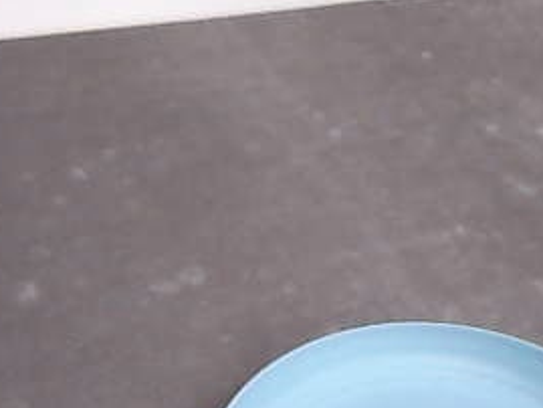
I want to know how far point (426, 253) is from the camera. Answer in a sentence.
Its depth is about 21.5 inches.
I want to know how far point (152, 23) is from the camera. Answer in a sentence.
Its depth is about 32.3 inches.
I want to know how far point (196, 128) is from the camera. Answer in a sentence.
Its depth is about 26.2 inches.
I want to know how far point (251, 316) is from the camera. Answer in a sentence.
Its depth is about 19.3 inches.
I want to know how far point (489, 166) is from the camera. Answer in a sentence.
Its depth is about 25.1 inches.
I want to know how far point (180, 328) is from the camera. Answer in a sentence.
Its depth is about 18.9 inches.
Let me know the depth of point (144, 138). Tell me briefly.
About 25.6 inches from the camera.
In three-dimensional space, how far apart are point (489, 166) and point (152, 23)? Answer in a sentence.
I'd say 13.3 inches.
